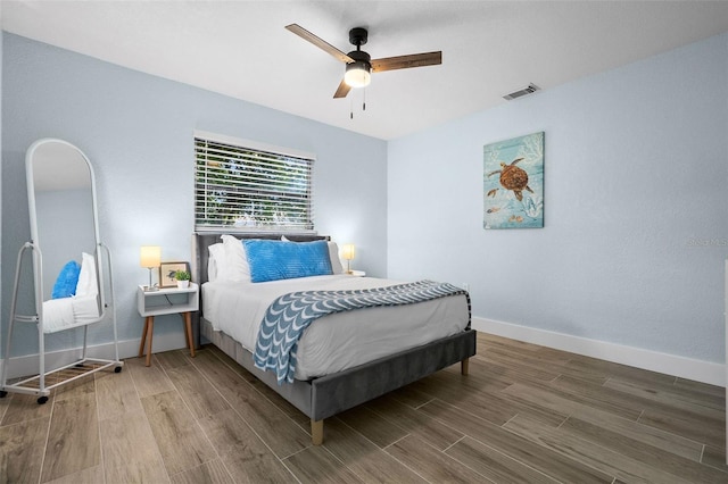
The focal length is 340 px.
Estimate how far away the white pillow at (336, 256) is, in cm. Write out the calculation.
Edge pixels: (331, 241), (339, 274)
Real size ≈ 39.7 cm
Size in the image = √((339 - 331)² + (274 - 241)²) = 34 px
Depth = focal length · real size / size in the image = 340 · 39.7 / 34 = 397.0 cm
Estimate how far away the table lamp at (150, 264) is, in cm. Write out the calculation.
Edge pixels: (150, 245), (150, 289)
Real size ≈ 38.8 cm
Size in the image = 289 - 245 = 44 px
Depth = focal length · real size / size in the image = 340 · 38.8 / 44 = 299.8 cm
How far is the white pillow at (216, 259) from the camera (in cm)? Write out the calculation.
Edge pixels: (217, 242), (217, 280)
Real size ≈ 37.1 cm
Size in the image = 280 - 242 = 38 px
Depth = focal length · real size / size in the image = 340 · 37.1 / 38 = 331.9 cm
